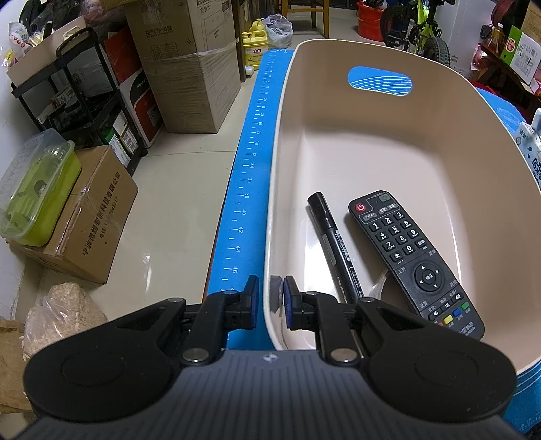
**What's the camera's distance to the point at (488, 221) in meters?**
Around 0.172 meters

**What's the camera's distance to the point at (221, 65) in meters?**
Around 0.848 meters

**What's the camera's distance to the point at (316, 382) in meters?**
Around 0.050 meters

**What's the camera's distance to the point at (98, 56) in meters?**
Around 0.536 meters

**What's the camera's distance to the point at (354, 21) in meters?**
Around 1.838 meters

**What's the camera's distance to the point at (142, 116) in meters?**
Around 0.862 meters

